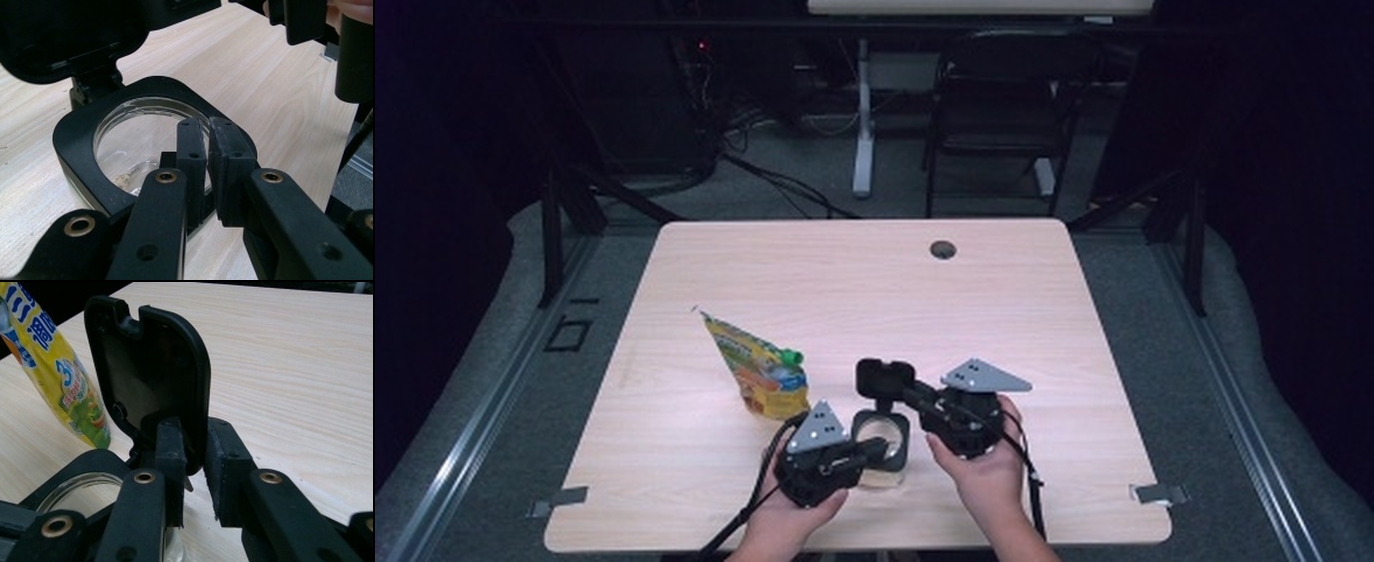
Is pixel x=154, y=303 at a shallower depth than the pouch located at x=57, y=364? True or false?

false

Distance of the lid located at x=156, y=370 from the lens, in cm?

9.1

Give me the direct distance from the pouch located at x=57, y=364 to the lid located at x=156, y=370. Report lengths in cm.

13.9

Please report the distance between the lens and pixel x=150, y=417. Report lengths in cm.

11.7

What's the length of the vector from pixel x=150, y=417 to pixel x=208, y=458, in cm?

3.8

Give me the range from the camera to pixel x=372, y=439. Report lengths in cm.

23.1

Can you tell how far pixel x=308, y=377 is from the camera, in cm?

29.6

